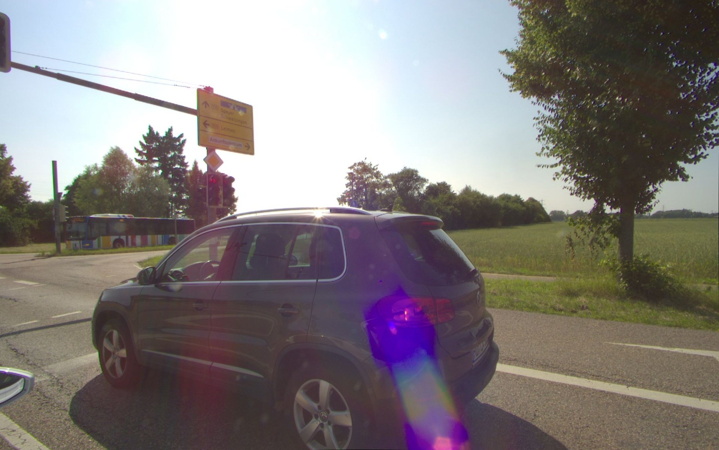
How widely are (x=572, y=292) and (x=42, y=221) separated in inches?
3146

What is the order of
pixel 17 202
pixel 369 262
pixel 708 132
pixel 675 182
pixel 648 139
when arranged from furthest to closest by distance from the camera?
pixel 17 202 > pixel 675 182 > pixel 708 132 > pixel 648 139 > pixel 369 262

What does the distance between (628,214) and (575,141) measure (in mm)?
1883

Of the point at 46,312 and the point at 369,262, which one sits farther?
the point at 46,312

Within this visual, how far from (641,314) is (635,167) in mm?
2791

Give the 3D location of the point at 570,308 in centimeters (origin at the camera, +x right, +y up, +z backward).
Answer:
(414, -144, -722)

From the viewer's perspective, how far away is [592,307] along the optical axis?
23.3 ft

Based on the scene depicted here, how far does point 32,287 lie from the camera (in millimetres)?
10325

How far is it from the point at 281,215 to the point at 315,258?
0.67m

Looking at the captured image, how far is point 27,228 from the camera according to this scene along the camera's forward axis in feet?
196

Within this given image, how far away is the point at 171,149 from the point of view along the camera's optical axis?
61.6m

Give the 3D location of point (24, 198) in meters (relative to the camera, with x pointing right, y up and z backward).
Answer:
(-36.69, 3.53, -40.25)

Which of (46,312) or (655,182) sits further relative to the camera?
(655,182)

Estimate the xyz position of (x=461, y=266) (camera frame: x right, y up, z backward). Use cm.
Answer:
(73, -24, -264)

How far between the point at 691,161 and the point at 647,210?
1.22 m

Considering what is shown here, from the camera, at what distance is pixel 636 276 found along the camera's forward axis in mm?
7908

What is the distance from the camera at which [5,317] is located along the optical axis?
6.70 m

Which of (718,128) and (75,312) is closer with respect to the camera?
(75,312)

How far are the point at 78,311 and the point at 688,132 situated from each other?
12.1 m

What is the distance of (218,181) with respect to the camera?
541 inches

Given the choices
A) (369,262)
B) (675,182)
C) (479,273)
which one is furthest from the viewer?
(675,182)

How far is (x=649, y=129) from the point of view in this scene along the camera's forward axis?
705 cm

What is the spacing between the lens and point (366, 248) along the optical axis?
2.38 m
